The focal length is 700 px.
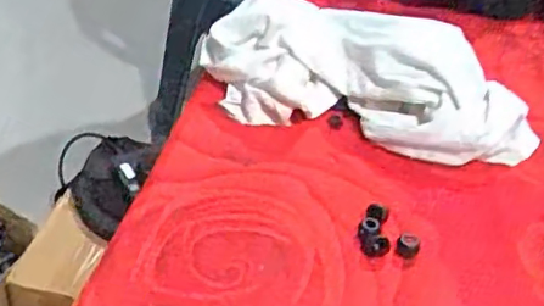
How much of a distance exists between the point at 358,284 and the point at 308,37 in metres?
0.214

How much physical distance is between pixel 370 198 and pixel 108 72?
1.263 meters

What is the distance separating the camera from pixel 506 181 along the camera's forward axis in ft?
1.642

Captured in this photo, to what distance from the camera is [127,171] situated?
882mm

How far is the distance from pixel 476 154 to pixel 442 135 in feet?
0.095

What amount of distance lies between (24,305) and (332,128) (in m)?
0.423

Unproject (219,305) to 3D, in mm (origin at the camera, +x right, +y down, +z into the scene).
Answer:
(-31, 89, 411)

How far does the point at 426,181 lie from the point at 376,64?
0.323 ft

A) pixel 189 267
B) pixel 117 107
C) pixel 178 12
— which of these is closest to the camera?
pixel 189 267

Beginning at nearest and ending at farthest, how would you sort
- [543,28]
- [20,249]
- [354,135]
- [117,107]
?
[354,135] → [543,28] → [20,249] → [117,107]

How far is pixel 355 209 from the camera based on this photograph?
47.4cm

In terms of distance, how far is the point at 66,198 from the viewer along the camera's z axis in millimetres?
885

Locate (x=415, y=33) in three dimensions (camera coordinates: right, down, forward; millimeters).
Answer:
(108, -90, 528)

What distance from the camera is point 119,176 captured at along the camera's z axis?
34.85 inches

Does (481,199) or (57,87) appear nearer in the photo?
(481,199)

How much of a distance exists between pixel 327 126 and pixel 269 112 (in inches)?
1.84

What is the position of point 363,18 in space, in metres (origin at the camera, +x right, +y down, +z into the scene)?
(0.072, -0.105, 0.552)

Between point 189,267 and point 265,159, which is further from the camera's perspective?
point 265,159

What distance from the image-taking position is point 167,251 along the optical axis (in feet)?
1.415

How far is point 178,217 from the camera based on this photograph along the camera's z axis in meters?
0.453

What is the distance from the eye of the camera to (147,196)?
46.3cm

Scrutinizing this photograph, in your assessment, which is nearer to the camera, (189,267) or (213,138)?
(189,267)

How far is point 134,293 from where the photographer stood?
1.342ft
